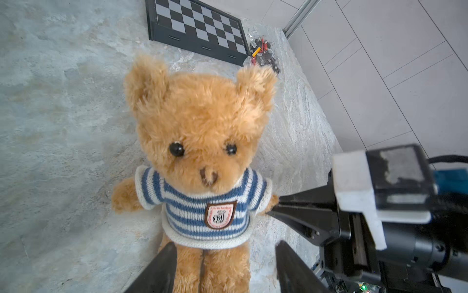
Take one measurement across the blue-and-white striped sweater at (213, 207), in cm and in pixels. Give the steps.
True span: about 13.8 cm
Edges: (143, 206), (264, 209)
Apparent span = sqrt((264 - 143)^2 + (209 - 206)^2) = 121 px
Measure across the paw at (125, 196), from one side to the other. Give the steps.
True span: about 2.9 cm
Edges: (111, 201), (136, 193)
Apparent span = sqrt((136 - 111)^2 + (201 - 193)^2) = 26 px
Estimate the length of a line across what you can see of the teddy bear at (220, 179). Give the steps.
True span: about 15.8 cm
Edges: (135, 172), (271, 184)
Apparent span = sqrt((271 - 135)^2 + (184 - 172)^2) = 137 px
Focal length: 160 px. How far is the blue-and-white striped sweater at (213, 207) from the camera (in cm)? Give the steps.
Depth = focal length * true span / apparent span = 160 * 13.8 / 121 = 18.2 cm
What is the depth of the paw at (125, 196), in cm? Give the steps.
Depth = focal length * true span / apparent span = 160 * 2.9 / 26 = 17.8 cm
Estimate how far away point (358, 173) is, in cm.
10.5
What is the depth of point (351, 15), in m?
0.562
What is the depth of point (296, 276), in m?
0.068
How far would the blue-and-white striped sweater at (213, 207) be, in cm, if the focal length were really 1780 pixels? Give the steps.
Depth = focal length * true span / apparent span = 1780 * 13.8 / 121 = 203.0 cm
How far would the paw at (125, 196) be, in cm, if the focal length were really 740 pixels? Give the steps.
Depth = focal length * true span / apparent span = 740 * 2.9 / 26 = 82.5 cm
